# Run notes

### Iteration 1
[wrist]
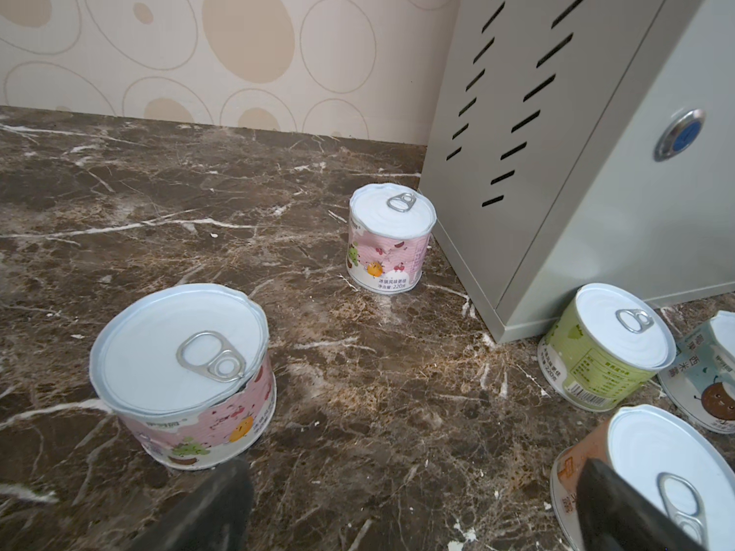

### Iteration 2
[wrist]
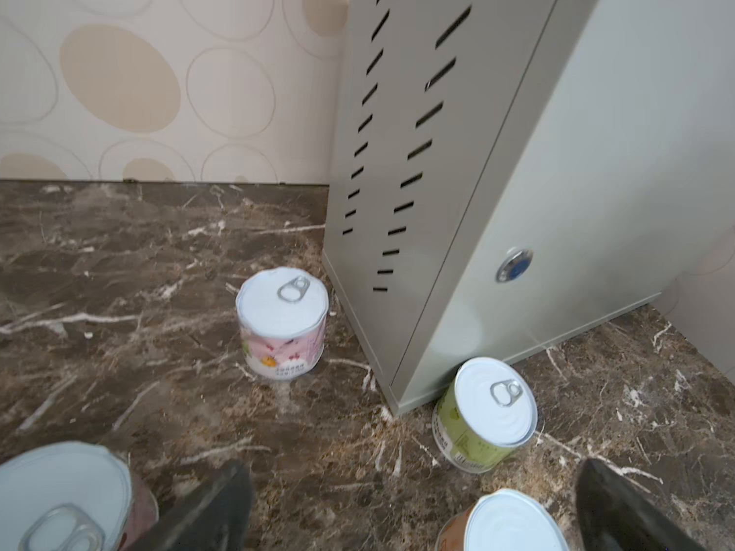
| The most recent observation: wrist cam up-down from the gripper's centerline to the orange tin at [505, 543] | Down by 14.1 centimetres. |
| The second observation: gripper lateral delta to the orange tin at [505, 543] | Right by 6.1 centimetres. |
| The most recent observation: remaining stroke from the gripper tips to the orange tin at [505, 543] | 5.8 centimetres. |
